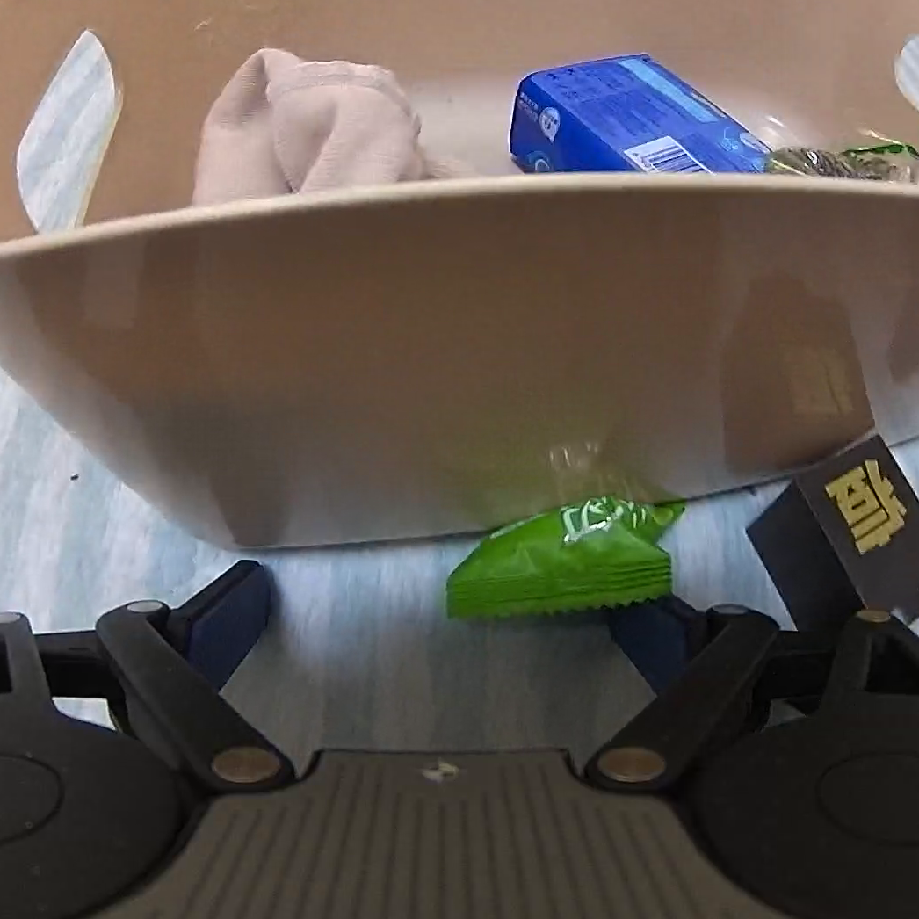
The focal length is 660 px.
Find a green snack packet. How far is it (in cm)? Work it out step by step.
Pixel: (593, 554)
Edges: (455, 568), (659, 545)
Span in the image = sqrt((659 - 455)^2 + (568 - 545)^2) = 205 px
Actual span: about 4.1 cm
Depth = focal length * actual span / span in the image = 660 * 4.1 / 205 = 13.2 cm
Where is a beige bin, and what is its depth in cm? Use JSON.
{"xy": [446, 356], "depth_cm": 8.2}
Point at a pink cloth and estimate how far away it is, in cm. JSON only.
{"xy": [290, 122], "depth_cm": 13.0}
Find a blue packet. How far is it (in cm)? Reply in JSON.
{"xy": [612, 114], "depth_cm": 19.6}
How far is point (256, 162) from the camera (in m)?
0.14
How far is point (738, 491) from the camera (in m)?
0.16
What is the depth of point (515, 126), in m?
0.22
